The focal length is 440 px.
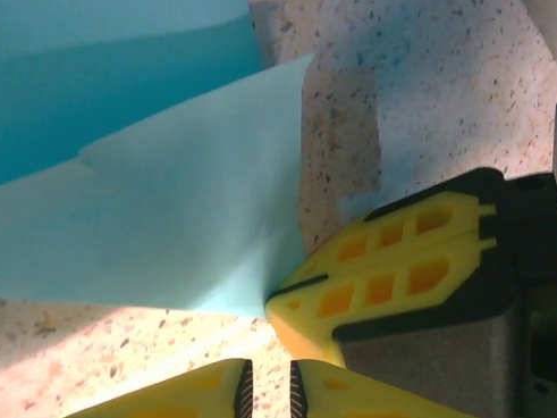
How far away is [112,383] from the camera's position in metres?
0.108

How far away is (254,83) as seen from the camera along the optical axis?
0.102 m

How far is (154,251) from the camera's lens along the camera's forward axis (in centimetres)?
10.2

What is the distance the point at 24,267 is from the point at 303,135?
7.2 centimetres

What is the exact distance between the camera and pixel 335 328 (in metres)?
0.100

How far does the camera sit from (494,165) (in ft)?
0.601

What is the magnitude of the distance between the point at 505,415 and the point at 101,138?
99 mm

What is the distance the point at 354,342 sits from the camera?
0.303 ft

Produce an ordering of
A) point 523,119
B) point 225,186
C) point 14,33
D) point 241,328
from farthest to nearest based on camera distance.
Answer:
1. point 523,119
2. point 241,328
3. point 225,186
4. point 14,33

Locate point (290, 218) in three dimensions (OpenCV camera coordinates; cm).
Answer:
(0.3, 0.3, 12.4)

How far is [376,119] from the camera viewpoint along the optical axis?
13.2 centimetres

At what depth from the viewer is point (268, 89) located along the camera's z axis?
10.5cm

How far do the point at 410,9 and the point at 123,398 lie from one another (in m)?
0.119

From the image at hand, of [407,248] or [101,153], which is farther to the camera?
[407,248]

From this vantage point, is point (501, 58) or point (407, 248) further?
point (501, 58)

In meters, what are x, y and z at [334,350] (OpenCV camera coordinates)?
(0.012, 0.031, 0.096)

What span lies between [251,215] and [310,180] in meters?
0.022

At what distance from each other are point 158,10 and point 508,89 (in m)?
0.140

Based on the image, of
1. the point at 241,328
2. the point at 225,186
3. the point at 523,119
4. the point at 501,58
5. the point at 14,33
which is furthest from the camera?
the point at 523,119

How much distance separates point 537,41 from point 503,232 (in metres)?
0.115

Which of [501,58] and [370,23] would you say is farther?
[501,58]

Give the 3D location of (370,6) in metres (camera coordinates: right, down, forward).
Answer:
(0.024, -0.052, 0.116)

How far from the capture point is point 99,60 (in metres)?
0.081
